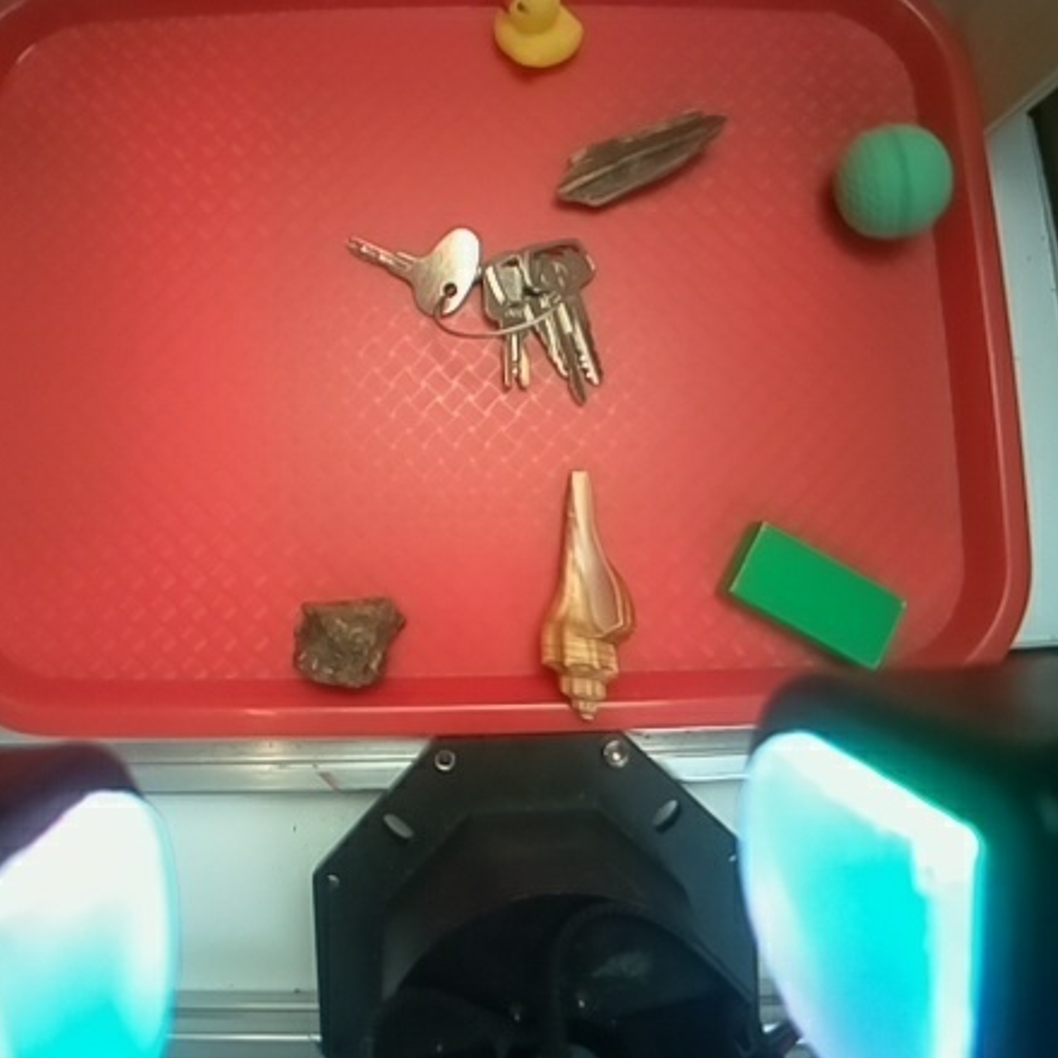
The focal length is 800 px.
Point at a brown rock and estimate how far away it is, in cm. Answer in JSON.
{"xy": [352, 640], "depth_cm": 26.3}
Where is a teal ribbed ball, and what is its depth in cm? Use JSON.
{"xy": [893, 181], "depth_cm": 28.5}
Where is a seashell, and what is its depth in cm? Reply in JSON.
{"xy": [580, 595], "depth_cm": 27.7}
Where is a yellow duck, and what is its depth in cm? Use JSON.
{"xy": [537, 30], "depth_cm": 29.9}
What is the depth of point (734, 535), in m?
0.296
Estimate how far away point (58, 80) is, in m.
0.307
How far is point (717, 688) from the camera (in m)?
0.282
